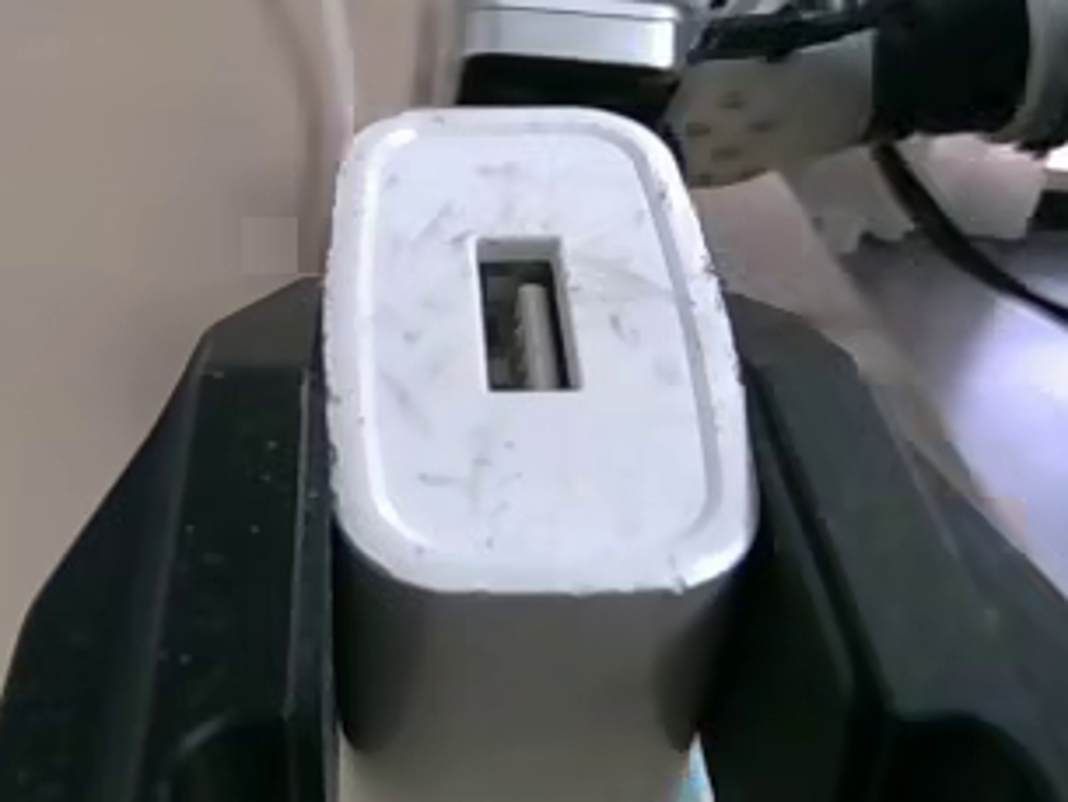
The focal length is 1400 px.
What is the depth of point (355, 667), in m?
0.07
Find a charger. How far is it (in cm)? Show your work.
Location: (537, 534)
Edges: (336, 532), (753, 522)
Apparent span = √((753 − 336)² + (532 − 522)²) = 417 px
Actual span ≈ 2.1 cm
Distance = focal length × actual span / apparent span = 1400 × 2.1 / 417 = 7.1 cm
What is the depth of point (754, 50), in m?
0.34
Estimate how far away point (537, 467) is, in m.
0.07
